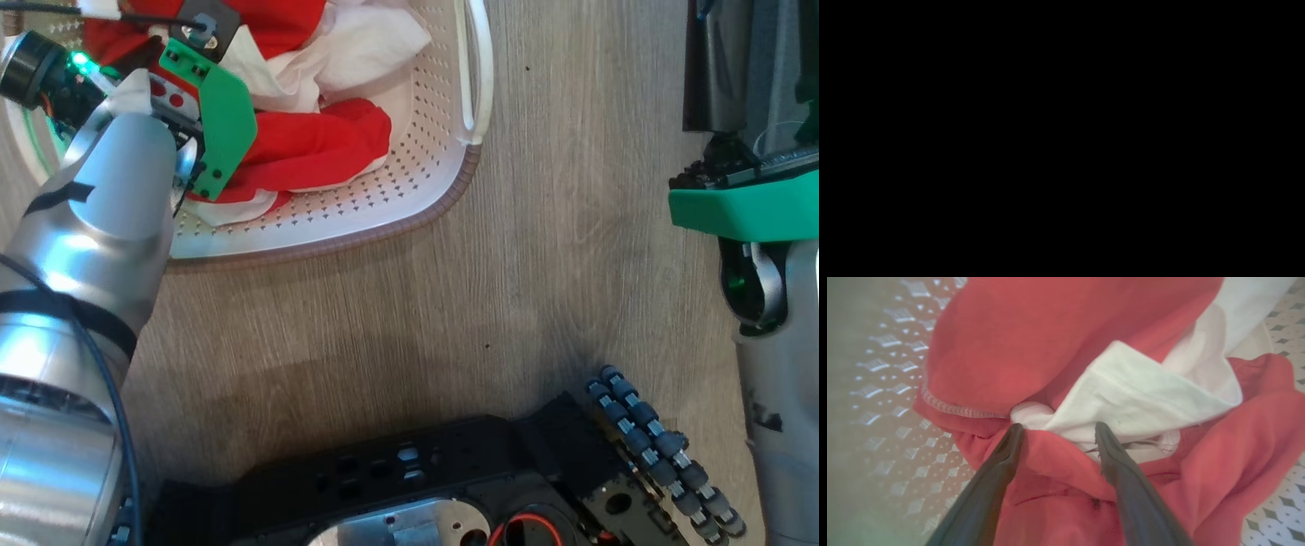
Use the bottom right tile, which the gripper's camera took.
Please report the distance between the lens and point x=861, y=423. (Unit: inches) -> 7.6 in
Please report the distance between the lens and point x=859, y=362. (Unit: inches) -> 7.4 in
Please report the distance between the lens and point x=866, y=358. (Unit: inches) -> 7.3 in
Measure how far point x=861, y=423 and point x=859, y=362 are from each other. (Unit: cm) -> 6.7 cm
